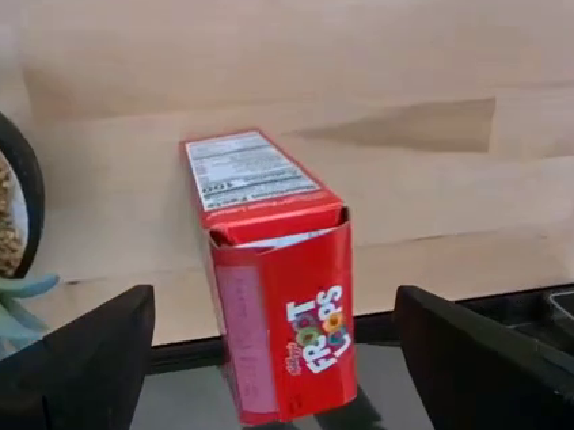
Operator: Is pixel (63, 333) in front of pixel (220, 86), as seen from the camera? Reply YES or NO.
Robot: YES.
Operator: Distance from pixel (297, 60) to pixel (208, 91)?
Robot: 5.0 centimeters.
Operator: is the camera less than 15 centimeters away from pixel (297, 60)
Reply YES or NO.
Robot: NO.
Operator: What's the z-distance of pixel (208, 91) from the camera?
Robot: 22.9 centimeters.
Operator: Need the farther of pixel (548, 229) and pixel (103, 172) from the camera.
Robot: Pixel (548, 229).
